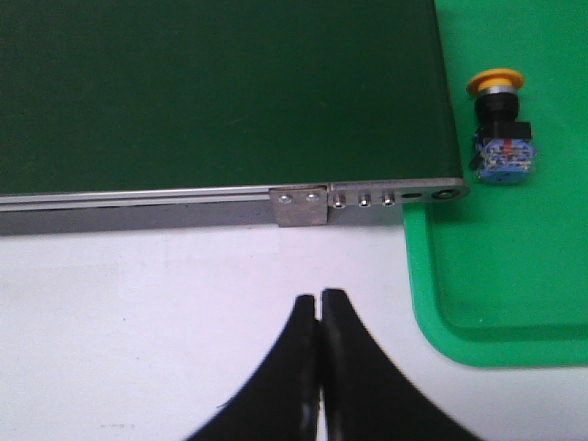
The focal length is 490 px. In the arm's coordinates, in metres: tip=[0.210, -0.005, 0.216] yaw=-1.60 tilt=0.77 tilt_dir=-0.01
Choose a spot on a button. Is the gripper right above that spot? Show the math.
Button: pixel (499, 127)
Spot straight below the gripper: (336, 382)
Offset right in the image ~ 0.113 m
Offset up in the image ~ 0.153 m
Image right, in the arm's axes = (cos(yaw), sin(yaw)) = (cos(-1.60), sin(-1.60)) = (-0.029, -1.000)
Image up, in the arm's axes = (-sin(yaw), cos(yaw)) = (1.000, -0.029)
Move = offset right * image right + offset up * image up = 0.113 * (-0.029, -1.000) + 0.153 * (1.000, -0.029) = (0.150, -0.117) m
New position = tip + move = (0.210, -0.005) + (0.150, -0.117) = (0.360, -0.122) m
Distance to move = sqrt(0.150**2 + (-0.117)**2) = 0.190 m
Lined up (within 0.02 m)? 0.190 >= 0.02, so no
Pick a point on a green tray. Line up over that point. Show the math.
Green tray: pixel (560, 269)
Spot straight below the gripper: (336, 382)
Offset right in the image ~ 0.148 m
Offset up in the image ~ 0.066 m
Image right, in the arm's axes = (cos(yaw), sin(yaw)) = (cos(-1.60), sin(-1.60)) = (-0.029, -1.000)
Image up, in the arm's axes = (-sin(yaw), cos(yaw)) = (1.000, -0.029)
Move = offset right * image right + offset up * image up = 0.148 * (-0.029, -1.000) + 0.066 * (1.000, -0.029) = (0.062, -0.150) m
New position = tip + move = (0.210, -0.005) + (0.062, -0.150) = (0.272, -0.155) m
Distance to move = sqrt(0.062**2 + (-0.150)**2) = 0.162 m
Lined up to begin with (within 0.02 m)? 0.162 >= 0.02, so no
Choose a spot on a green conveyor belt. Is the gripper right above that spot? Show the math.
Green conveyor belt: pixel (211, 79)
Spot straight below the gripper: (336, 382)
Offset right in the image ~ -0.068 m
Offset up in the image ~ 0.166 m
Image right, in the arm's axes = (cos(yaw), sin(yaw)) = (cos(-1.60), sin(-1.60)) = (-0.029, -1.000)
Image up, in the arm's axes = (-sin(yaw), cos(yaw)) = (1.000, -0.029)
Move = offset right * image right + offset up * image up = -0.068 * (-0.029, -1.000) + 0.166 * (1.000, -0.029) = (0.168, 0.063) m
New position = tip + move = (0.210, -0.005) + (0.168, 0.063) = (0.378, 0.058) m
Distance to move = sqrt(0.168**2 + 0.063**2) = 0.179 m
Lined up (within 0.02 m)? 0.179 >= 0.02, so no
